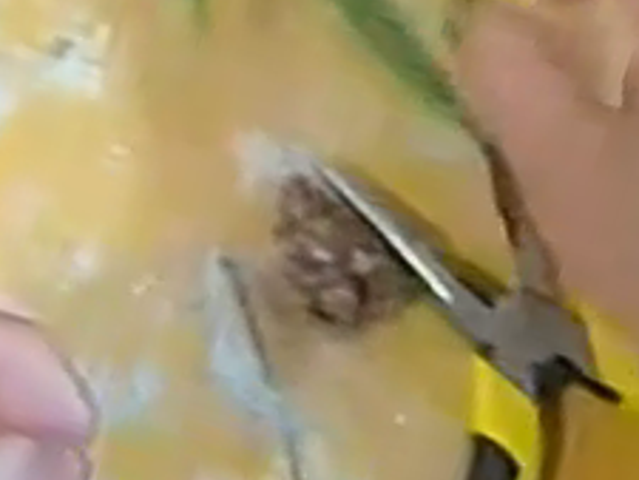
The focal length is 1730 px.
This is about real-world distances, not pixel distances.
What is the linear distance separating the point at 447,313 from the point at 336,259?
32 millimetres

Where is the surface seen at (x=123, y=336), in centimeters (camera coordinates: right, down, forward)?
(-4.2, 2.1, 37.1)

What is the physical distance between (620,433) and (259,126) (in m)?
0.10

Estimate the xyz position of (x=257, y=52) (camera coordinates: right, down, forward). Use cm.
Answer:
(-1.4, -4.2, 38.9)

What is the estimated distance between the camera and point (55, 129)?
383 mm

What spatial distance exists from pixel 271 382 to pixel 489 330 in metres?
0.05

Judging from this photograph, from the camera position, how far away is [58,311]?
1.222 feet

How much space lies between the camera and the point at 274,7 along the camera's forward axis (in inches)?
15.42

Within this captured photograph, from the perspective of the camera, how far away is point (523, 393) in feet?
1.21

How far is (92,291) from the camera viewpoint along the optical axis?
1.229 feet

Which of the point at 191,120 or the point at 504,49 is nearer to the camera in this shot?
the point at 504,49

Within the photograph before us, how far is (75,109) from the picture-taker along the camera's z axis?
0.39 m

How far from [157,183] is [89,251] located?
0.02m

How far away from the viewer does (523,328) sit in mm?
374

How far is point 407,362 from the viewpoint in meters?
0.37

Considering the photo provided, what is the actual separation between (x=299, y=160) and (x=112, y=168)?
0.04m

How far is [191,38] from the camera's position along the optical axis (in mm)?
390

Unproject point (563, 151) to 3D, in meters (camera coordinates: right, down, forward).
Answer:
(0.043, -0.015, 0.314)
